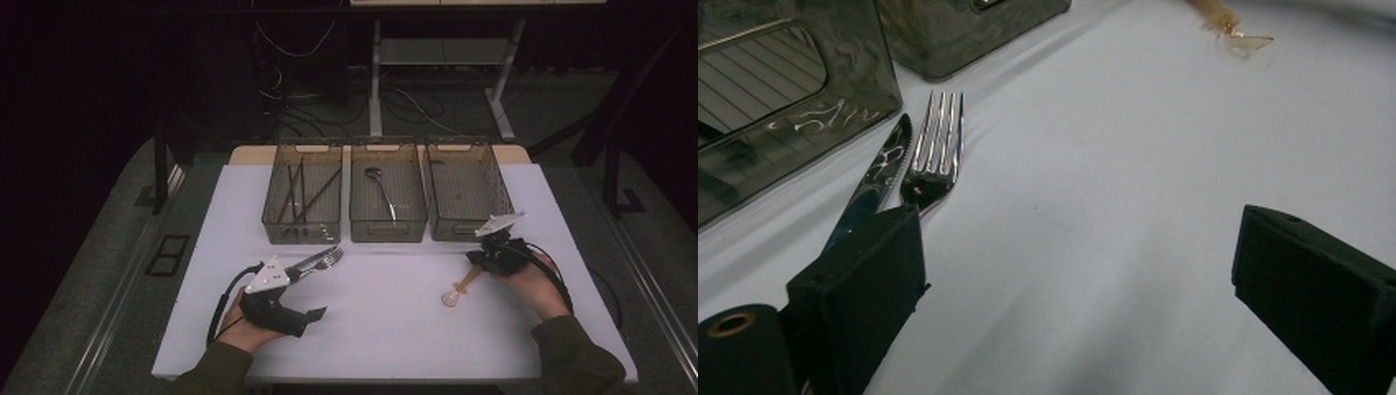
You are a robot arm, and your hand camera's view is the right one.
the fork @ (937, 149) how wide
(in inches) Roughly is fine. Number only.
1
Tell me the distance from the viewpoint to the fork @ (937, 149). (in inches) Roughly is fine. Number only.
7
